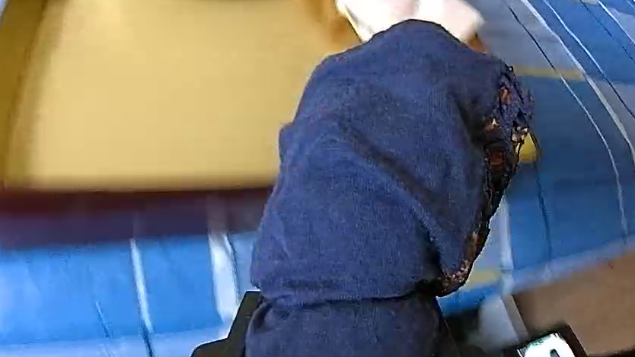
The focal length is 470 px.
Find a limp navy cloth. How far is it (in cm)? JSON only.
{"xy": [371, 183], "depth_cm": 9.6}
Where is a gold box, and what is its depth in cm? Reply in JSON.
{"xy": [158, 77], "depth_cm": 27.5}
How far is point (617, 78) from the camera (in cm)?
43.0
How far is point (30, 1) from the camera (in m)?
0.245
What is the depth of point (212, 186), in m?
0.192
